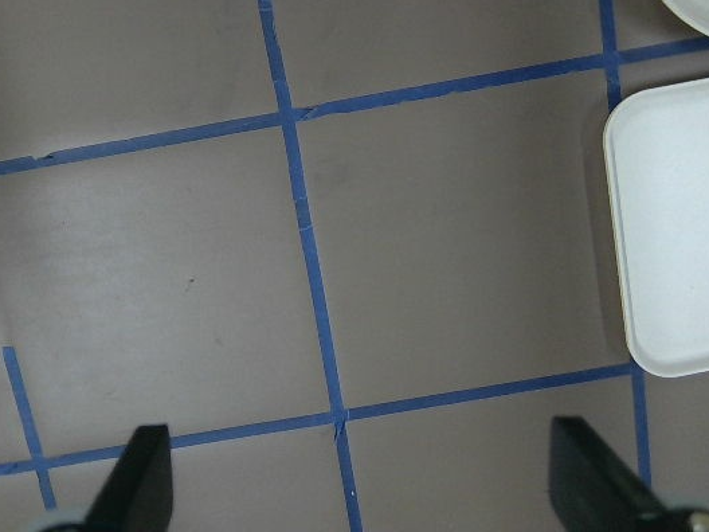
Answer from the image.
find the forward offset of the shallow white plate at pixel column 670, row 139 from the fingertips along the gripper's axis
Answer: Approximately 30.7 cm.
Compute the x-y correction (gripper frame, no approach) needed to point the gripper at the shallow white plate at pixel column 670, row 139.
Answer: Aligning the claw with the shallow white plate at pixel column 670, row 139 in the end effector's frame takes 25.0 cm to the right and 7.6 cm up.
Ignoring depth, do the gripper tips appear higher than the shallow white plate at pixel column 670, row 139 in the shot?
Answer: No.
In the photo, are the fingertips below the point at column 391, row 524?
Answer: No.
